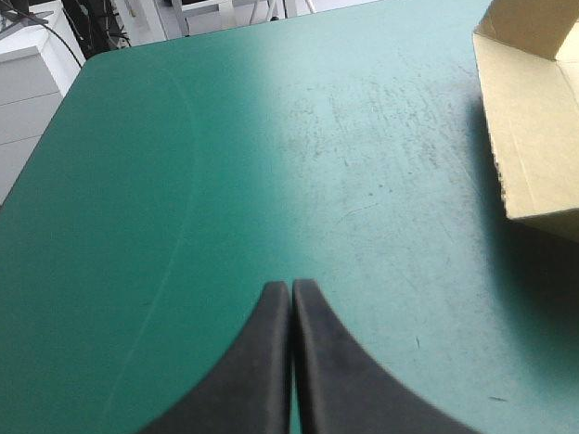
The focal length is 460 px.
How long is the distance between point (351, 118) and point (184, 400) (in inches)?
17.31

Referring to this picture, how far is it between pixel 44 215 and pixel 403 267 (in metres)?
0.34

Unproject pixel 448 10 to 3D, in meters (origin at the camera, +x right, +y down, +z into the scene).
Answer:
(0.223, -0.290, 0.637)

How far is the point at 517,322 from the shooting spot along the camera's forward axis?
292 millimetres

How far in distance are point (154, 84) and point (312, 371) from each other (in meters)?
0.60

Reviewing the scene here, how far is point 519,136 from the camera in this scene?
0.37 m

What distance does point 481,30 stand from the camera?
46.3cm

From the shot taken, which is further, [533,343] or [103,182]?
[103,182]

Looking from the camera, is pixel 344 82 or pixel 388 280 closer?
pixel 388 280

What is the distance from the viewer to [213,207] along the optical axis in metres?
0.41

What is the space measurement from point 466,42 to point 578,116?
0.663 feet

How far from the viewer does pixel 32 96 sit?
149.4 centimetres

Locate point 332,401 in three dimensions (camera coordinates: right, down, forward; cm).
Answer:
(0.6, 2.7, 6.8)

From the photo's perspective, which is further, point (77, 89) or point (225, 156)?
point (77, 89)

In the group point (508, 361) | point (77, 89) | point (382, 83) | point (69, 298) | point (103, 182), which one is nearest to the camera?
point (508, 361)

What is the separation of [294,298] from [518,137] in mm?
327

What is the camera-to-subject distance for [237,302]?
33.4 centimetres

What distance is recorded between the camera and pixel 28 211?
0.45 metres

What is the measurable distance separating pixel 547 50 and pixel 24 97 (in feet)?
5.05

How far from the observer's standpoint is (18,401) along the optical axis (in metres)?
0.30

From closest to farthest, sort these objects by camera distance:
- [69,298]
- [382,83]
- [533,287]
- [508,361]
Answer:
[508,361]
[533,287]
[69,298]
[382,83]

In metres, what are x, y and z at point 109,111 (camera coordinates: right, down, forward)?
(-0.226, -0.133, 0.573)

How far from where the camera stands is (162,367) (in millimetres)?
306
